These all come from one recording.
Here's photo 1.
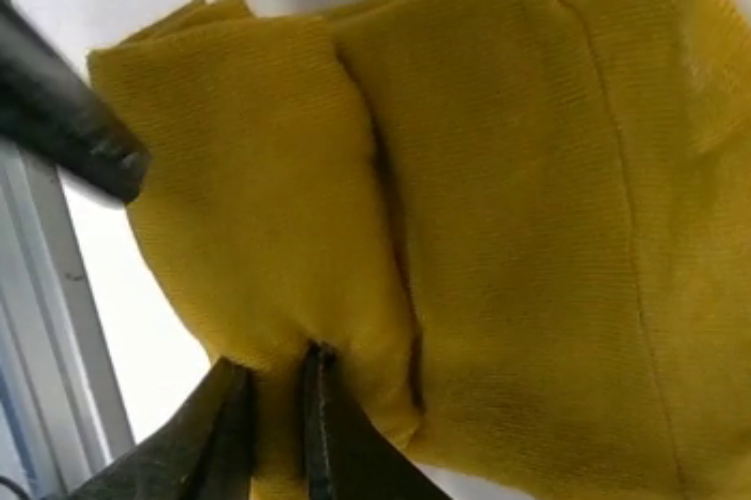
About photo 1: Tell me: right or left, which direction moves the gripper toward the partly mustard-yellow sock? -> Right
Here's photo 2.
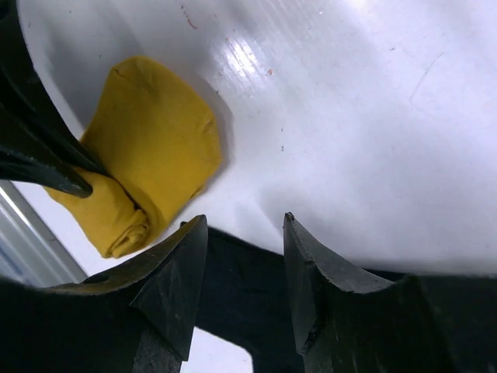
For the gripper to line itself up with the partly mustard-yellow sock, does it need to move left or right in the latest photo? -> Left
